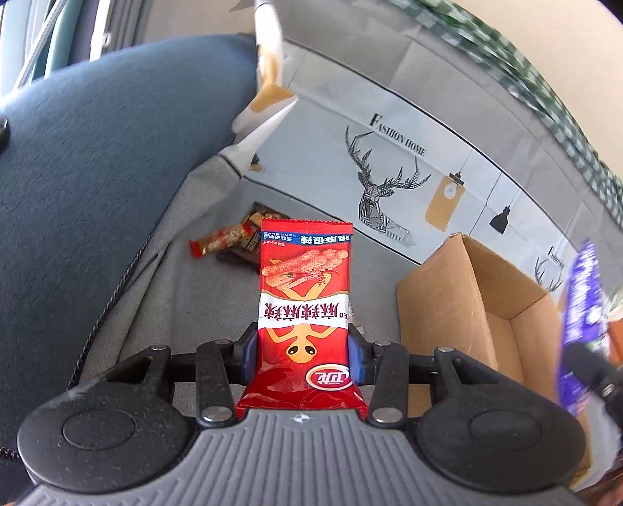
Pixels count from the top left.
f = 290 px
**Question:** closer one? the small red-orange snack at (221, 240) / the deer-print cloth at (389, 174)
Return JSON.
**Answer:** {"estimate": "small red-orange snack"}

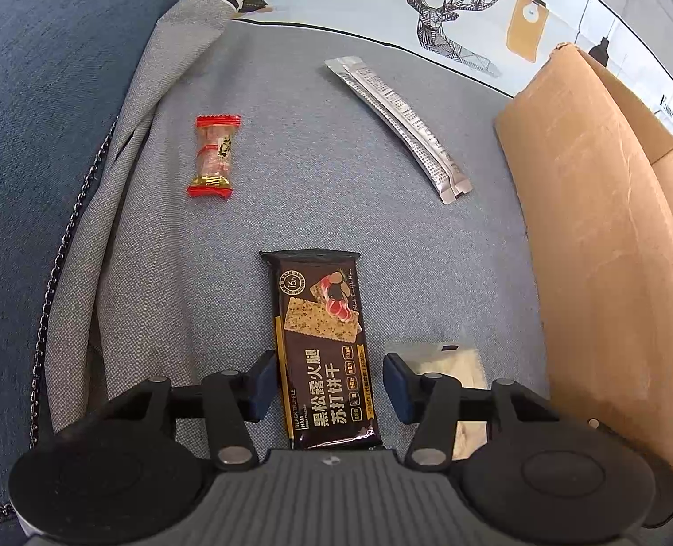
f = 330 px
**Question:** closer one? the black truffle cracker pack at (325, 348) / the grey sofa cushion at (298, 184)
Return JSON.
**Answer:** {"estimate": "black truffle cracker pack"}

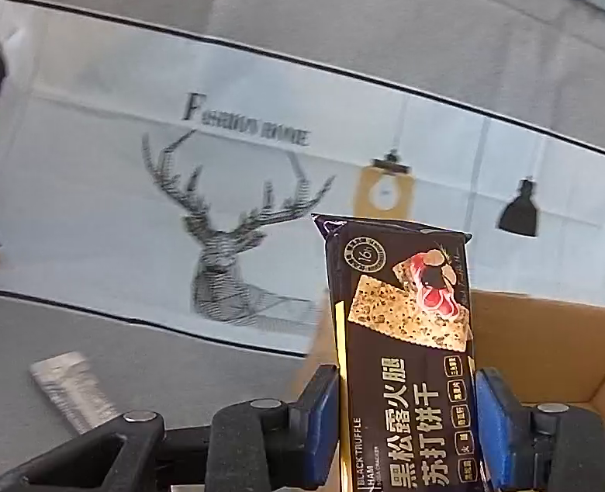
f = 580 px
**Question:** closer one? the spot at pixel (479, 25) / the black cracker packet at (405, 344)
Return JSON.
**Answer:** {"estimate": "black cracker packet at (405, 344)"}

